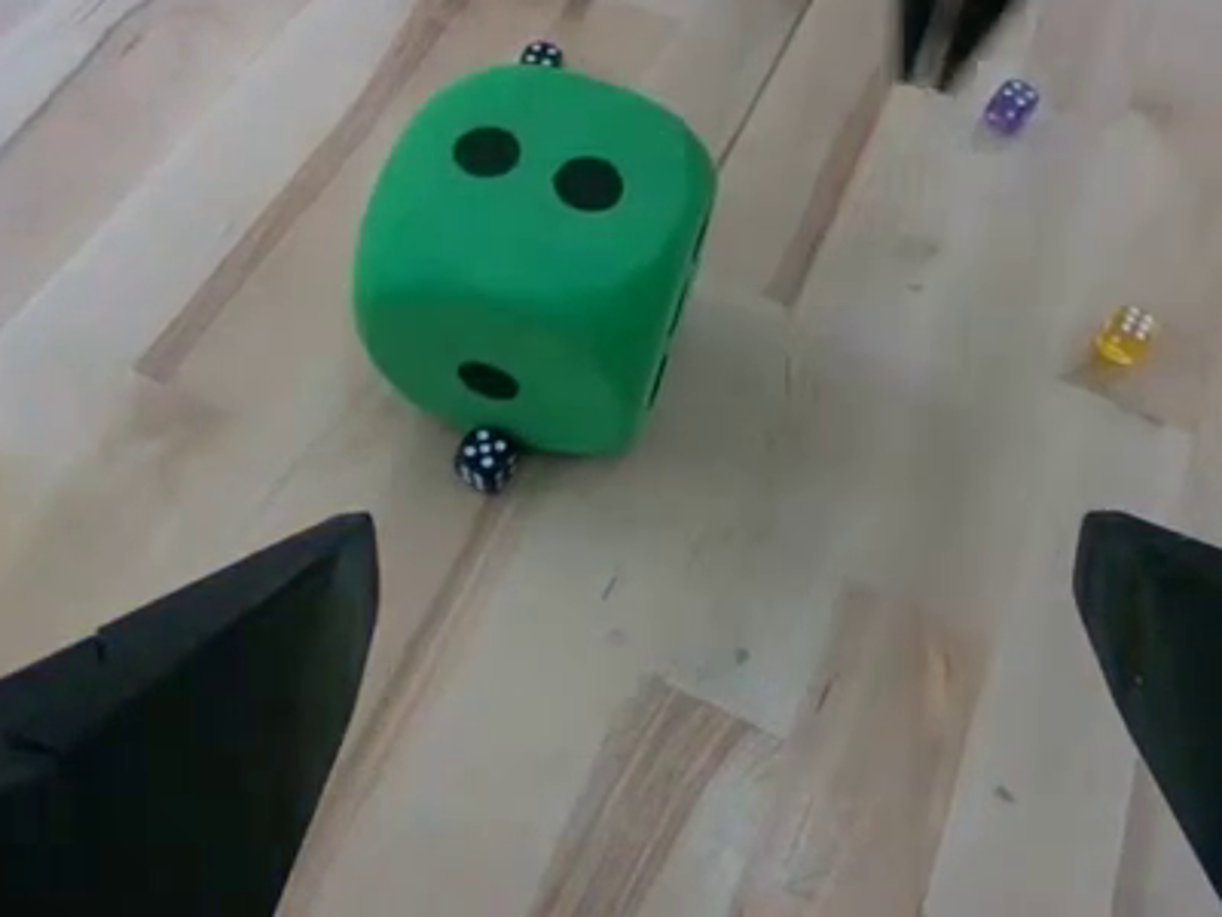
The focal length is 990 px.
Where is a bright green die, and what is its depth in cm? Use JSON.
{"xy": [536, 215], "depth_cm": 23.5}
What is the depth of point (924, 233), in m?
0.344
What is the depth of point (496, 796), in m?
0.245
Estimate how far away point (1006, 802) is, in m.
0.251
